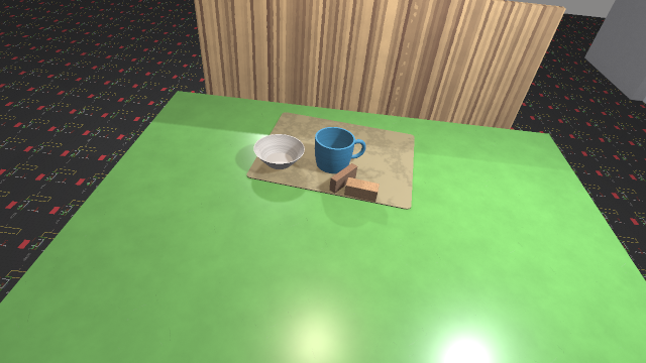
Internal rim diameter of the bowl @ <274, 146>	114 millimetres
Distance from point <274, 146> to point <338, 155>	175 millimetres
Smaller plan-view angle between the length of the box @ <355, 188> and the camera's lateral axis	14 degrees
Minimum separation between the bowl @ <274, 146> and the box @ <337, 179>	91 millimetres
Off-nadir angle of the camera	50 degrees
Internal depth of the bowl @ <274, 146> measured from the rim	36 millimetres
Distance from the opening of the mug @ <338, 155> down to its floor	67 millimetres
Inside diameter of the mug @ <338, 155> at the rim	84 millimetres
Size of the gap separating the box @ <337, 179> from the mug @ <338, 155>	13 millimetres
